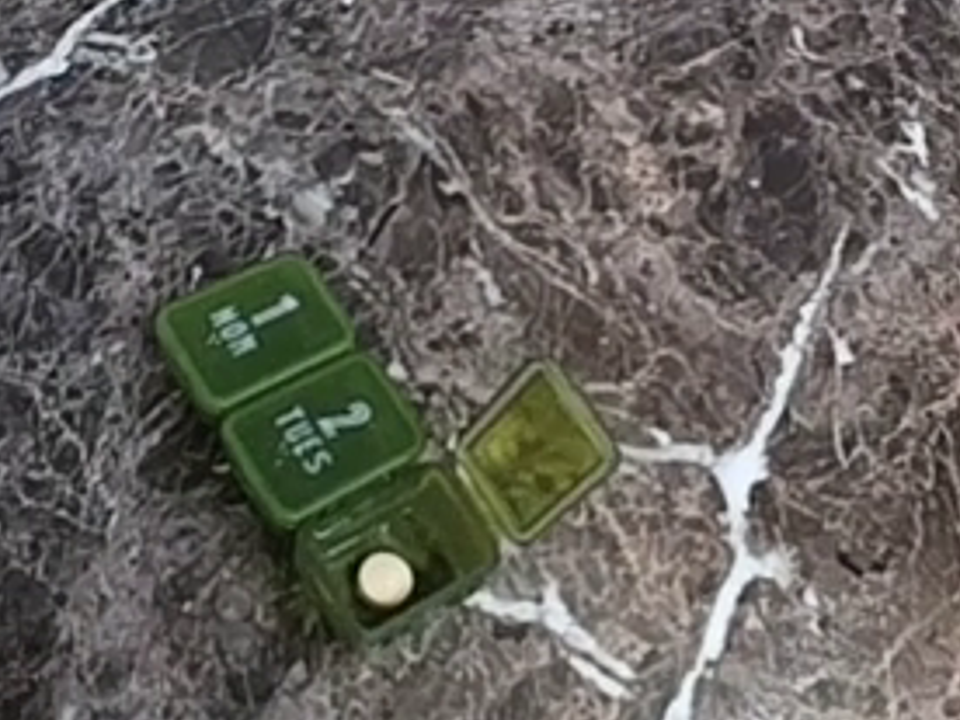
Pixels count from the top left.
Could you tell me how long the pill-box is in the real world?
About 41 mm
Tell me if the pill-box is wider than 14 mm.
Yes
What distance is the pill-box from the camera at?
About 253 mm
